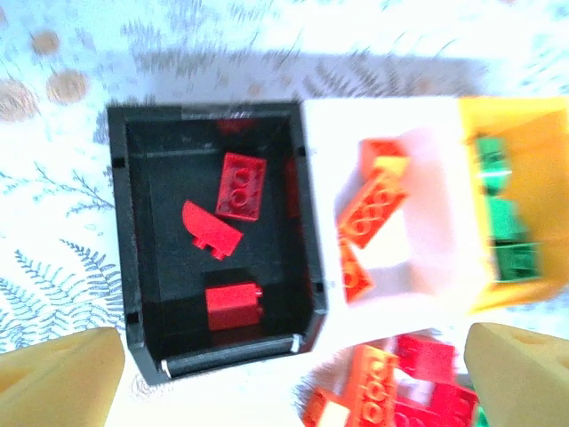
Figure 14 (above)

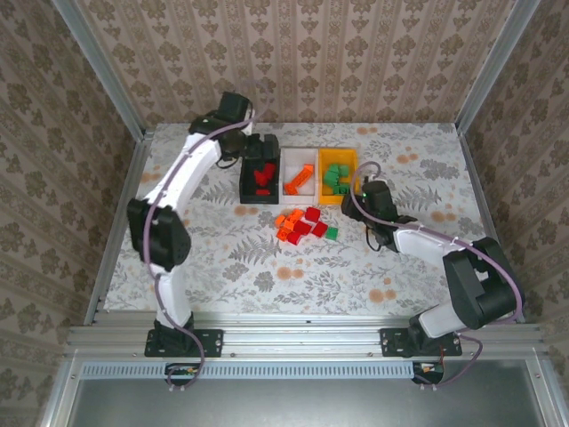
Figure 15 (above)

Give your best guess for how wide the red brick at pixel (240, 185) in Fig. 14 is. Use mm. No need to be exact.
around 34 millimetres

